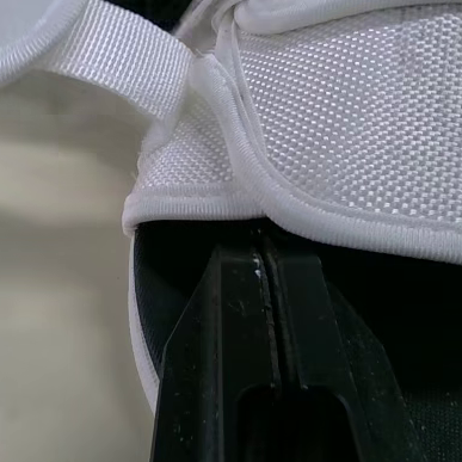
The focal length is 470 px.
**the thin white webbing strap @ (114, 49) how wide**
2.5 centimetres

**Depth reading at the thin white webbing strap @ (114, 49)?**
9.5 centimetres

